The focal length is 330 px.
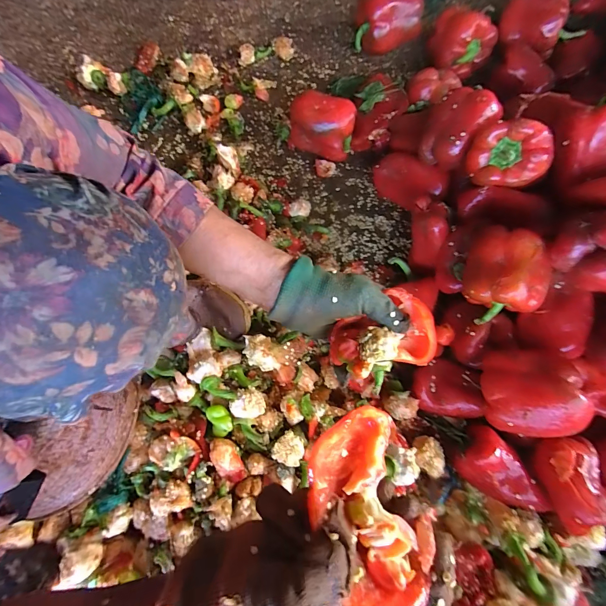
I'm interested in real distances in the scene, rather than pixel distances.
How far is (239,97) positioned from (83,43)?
26.6 centimetres

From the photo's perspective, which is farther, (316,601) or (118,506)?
(118,506)

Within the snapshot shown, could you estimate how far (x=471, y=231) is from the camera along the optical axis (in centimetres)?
41.1

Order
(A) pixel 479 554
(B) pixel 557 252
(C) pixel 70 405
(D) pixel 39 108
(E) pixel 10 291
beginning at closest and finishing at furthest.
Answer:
(E) pixel 10 291, (C) pixel 70 405, (D) pixel 39 108, (B) pixel 557 252, (A) pixel 479 554

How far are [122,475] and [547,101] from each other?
67.4 cm

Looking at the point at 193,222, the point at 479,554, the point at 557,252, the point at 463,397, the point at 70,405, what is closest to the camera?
the point at 70,405

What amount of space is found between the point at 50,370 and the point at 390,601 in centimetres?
19.9

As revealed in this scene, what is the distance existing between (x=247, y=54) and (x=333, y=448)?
25.33 inches

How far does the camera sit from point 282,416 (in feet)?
1.413

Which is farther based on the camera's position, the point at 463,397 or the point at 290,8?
the point at 290,8

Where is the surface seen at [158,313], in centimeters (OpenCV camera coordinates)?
(-7.1, 0.5, 16.1)

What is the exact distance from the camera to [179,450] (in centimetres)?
38.5

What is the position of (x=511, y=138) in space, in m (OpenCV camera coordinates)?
(0.223, -0.176, 0.350)

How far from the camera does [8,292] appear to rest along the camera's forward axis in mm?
112

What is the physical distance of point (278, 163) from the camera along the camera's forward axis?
0.574m

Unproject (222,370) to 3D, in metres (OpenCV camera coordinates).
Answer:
(-0.106, 0.089, 0.432)

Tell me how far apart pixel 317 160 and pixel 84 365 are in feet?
1.674

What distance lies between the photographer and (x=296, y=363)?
439 mm

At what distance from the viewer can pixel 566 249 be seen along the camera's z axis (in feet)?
1.035

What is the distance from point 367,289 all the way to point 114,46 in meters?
0.624

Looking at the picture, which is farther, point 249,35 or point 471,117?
point 249,35

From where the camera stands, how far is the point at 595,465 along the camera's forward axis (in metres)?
0.350

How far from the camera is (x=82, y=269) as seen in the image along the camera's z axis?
0.419 ft
